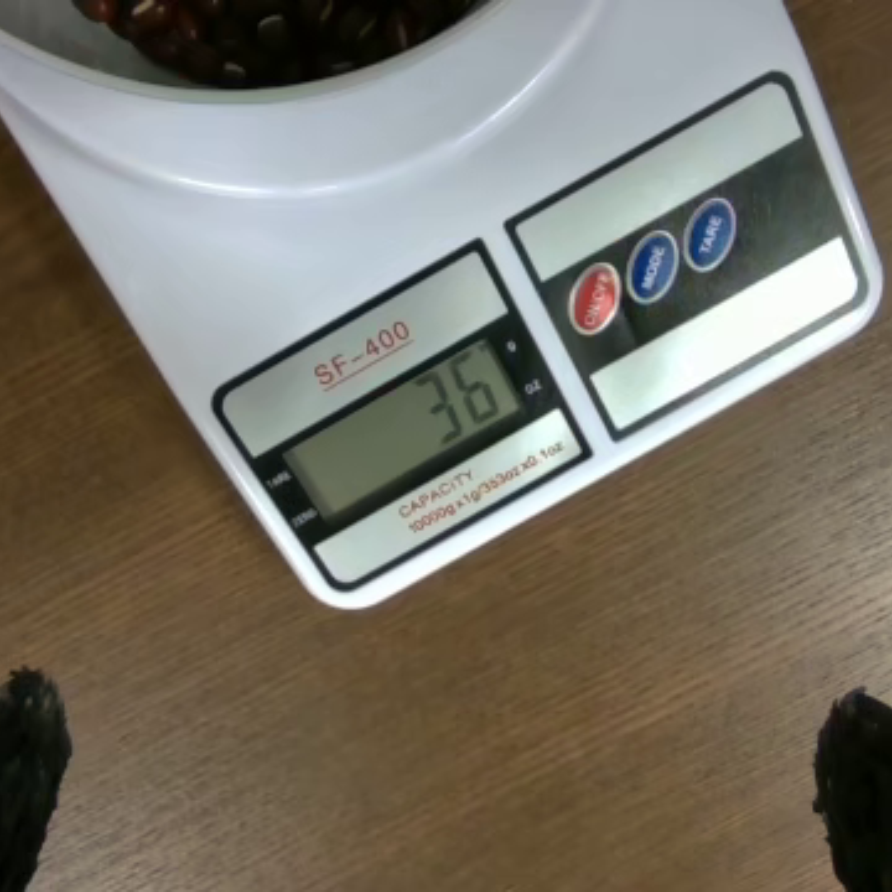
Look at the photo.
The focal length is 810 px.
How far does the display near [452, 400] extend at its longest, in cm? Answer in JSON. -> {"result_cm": 5.2}
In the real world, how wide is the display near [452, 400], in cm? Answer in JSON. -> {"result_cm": 1.7}
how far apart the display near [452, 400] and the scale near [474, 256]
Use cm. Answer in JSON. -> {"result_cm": 3.2}
